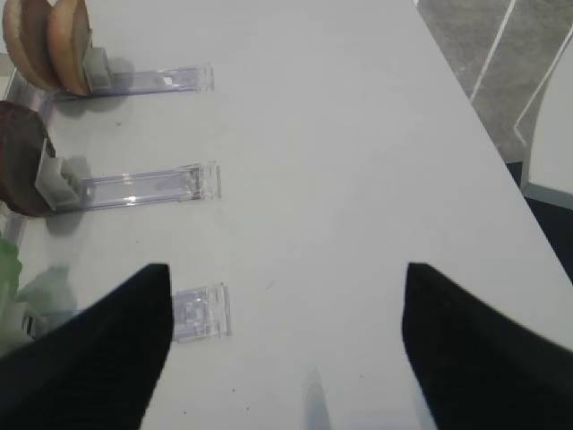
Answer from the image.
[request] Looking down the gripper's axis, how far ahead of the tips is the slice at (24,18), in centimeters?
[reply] 24.6 cm
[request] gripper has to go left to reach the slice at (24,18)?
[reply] yes
